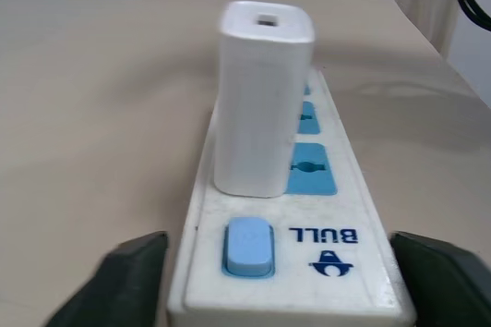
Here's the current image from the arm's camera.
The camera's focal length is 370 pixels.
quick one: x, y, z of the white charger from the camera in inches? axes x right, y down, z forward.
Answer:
0.2, -1.2, 3.4
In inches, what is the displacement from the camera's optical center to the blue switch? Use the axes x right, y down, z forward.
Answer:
0.1, 0.3, 3.6
